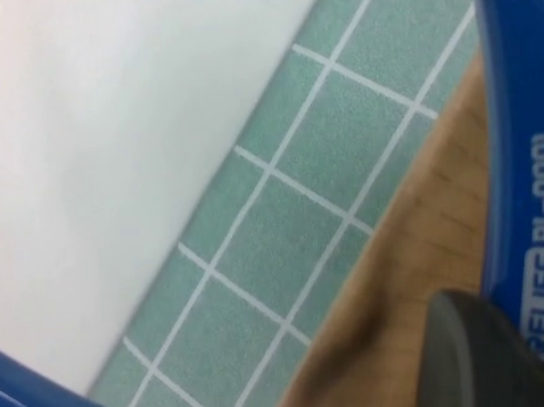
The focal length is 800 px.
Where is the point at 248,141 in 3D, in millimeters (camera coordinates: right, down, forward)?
(-10, -27, 352)

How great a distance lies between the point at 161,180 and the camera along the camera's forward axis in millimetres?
339

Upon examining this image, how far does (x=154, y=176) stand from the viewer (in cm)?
33.6

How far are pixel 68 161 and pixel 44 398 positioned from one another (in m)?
0.189

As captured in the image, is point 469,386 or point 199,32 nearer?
point 469,386

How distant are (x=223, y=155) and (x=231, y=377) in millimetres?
96

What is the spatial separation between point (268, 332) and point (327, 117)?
0.092 meters

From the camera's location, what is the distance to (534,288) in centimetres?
10.9

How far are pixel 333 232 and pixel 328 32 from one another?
87mm

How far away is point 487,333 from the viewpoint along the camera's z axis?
0.098 m

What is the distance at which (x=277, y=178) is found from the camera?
34.1 cm

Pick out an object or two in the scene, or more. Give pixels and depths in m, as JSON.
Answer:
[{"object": "blue-handled pliers", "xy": [524, 121], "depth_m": 0.105}]

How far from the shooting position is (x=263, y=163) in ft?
1.137

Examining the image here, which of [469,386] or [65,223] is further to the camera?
[65,223]

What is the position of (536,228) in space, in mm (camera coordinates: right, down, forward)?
(34, 3, 108)

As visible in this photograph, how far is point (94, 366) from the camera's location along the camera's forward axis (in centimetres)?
37.1

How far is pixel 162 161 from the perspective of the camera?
33.4 cm

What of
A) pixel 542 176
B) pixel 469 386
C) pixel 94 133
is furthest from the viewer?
pixel 94 133
